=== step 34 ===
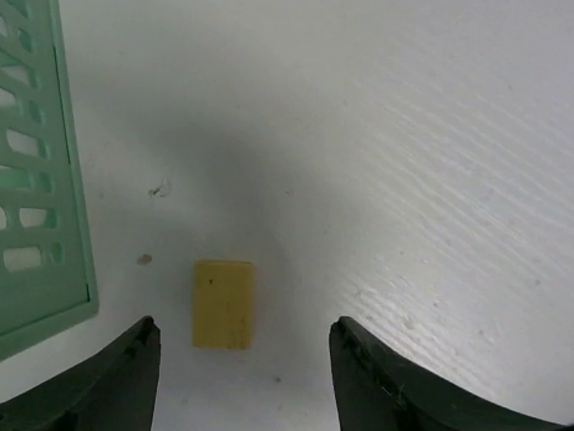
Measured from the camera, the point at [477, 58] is 196 mm away.
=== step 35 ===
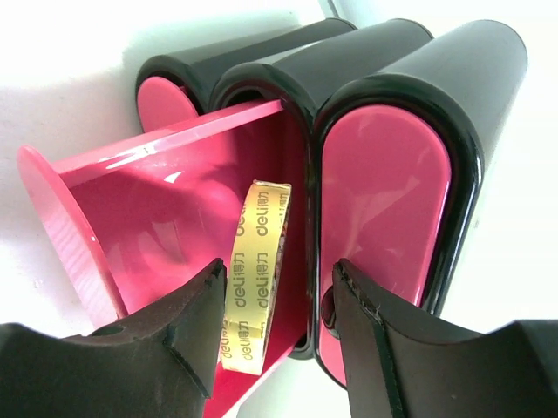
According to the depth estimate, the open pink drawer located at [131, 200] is 136 mm from the camera.
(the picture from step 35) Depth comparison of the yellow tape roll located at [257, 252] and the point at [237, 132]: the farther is the point at [237, 132].
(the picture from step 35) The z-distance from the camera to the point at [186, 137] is 110 mm.
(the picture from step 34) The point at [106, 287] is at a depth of 188 mm.
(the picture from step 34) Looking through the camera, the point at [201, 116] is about 191 mm away.
